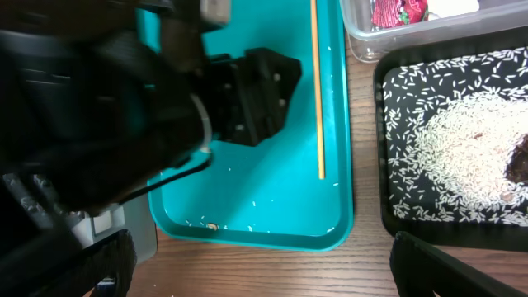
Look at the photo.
Does reaching the chopstick mean moving the hand left or right?
A) right
B) left
Answer: A) right
sideways move needed to align with the black tray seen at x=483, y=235?
A) 218 mm left
B) 218 mm right
Answer: B) 218 mm right
How far is it, along the gripper's heading, from the fingertips to the chopstick?
A) 52 mm
B) 107 mm
C) 219 mm
Answer: C) 219 mm
